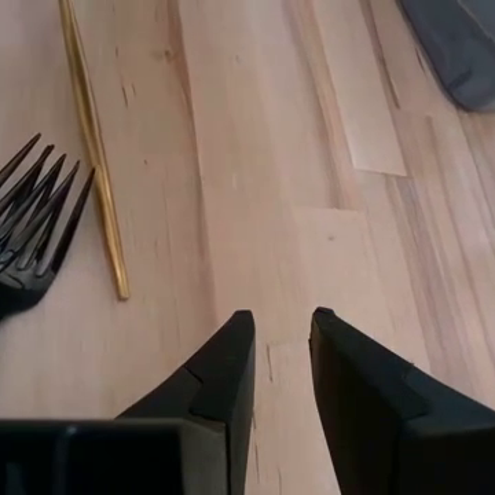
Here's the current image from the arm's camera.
(1) sideways move needed to align with the long gold handle @ (80, 81) in cm?
Solution: Estimate: 8.0 cm left.
(2) How much does the wrist need to advance for the fingertips to be even with the long gold handle @ (80, 81) in cm?
Solution: That'd be 10.3 cm.
(3) Along the line the hand is pointing, how far ahead of the fingertips does the dark fork @ (14, 290) lie in cm?
Solution: Something like 3.5 cm.
(4) State the lateral offset of the dark fork @ (14, 290) with respect to the gripper tips. (in cm)
Solution: Something like 8.6 cm left.
(5) Report the long gold handle @ (80, 81)'s offset above or below the gripper's aim line in the gripper's own frame. (in cm)
Solution: I'd say 5.6 cm up.
